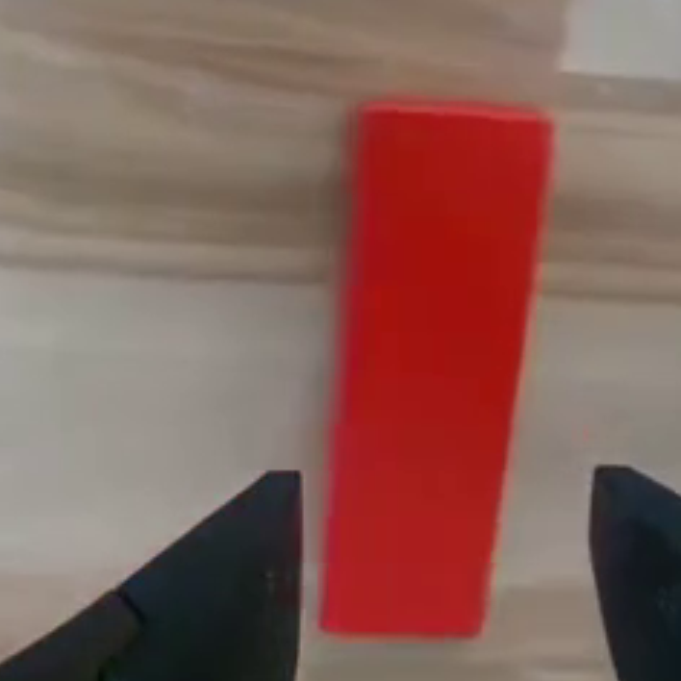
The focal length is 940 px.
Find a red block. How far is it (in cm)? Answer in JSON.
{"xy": [451, 160], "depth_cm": 12.3}
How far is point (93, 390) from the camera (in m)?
0.142
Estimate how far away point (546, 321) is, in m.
0.141
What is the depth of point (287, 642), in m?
0.091
